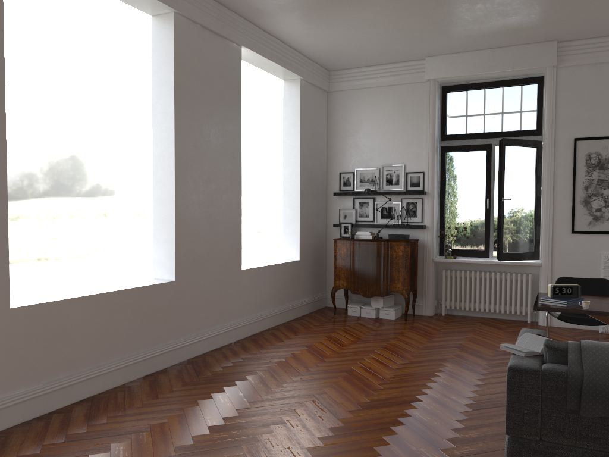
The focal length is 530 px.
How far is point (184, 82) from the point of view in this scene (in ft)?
18.3

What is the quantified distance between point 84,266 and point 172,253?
1577 centimetres

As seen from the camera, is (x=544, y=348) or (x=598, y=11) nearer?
(x=544, y=348)

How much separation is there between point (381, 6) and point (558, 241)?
4.07m

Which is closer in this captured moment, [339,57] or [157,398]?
[157,398]

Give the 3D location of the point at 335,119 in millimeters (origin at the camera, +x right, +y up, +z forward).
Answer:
(526, 2022, 8883)

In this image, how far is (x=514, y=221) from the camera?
25.1 feet

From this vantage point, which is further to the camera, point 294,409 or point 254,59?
point 254,59

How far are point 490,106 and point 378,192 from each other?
2.14m

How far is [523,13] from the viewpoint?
20.7 ft

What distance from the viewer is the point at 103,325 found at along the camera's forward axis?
468 cm

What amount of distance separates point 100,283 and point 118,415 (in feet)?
38.5

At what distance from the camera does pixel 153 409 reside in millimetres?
4256

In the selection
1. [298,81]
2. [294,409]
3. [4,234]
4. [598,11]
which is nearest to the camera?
[4,234]

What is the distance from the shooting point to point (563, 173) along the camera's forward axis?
7407mm

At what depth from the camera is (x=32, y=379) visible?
13.3 feet

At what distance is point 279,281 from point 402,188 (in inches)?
99.1

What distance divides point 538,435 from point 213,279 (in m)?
3.90

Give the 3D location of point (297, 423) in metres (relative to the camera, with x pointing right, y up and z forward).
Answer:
(-0.05, -1.39, 3.98)

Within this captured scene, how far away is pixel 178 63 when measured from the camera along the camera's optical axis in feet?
18.0

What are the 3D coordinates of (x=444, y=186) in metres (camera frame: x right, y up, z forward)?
(2.23, 0.85, 8.39)

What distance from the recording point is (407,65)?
27.1 feet

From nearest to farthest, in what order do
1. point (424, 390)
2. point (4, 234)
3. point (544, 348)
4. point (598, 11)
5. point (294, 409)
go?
point (544, 348) < point (4, 234) < point (294, 409) < point (424, 390) < point (598, 11)
